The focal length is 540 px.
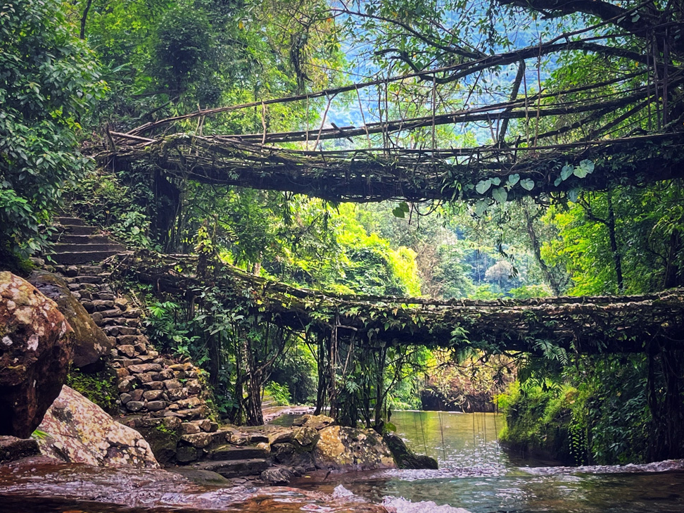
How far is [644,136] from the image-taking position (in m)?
8.22

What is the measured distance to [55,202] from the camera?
28.2ft

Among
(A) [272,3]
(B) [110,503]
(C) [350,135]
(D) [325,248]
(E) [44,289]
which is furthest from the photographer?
(D) [325,248]

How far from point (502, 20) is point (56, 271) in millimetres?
9649

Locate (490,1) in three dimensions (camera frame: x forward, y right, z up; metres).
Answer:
(9.73, 2.70, 4.64)

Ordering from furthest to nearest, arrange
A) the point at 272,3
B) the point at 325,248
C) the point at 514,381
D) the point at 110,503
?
the point at 514,381, the point at 325,248, the point at 272,3, the point at 110,503

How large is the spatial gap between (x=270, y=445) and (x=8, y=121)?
6048 millimetres

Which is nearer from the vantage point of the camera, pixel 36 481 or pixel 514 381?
pixel 36 481

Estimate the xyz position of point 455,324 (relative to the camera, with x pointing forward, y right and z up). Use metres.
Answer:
(9.19, 1.95, -1.17)

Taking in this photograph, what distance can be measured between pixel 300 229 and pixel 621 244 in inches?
306

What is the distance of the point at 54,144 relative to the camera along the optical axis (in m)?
8.34

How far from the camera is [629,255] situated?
444 inches

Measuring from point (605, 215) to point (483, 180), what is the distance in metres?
4.59

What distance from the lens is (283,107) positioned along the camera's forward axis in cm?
1602

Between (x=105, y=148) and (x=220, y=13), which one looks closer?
(x=105, y=148)

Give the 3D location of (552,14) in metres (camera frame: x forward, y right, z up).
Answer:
(9.44, 3.73, 4.29)

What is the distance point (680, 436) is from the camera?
884 cm

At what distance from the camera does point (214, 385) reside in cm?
1012

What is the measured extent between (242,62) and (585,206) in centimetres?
975

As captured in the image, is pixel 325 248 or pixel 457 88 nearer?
pixel 457 88

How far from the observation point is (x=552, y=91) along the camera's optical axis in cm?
1097

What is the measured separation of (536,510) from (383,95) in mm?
9904

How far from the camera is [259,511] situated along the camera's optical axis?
132 inches
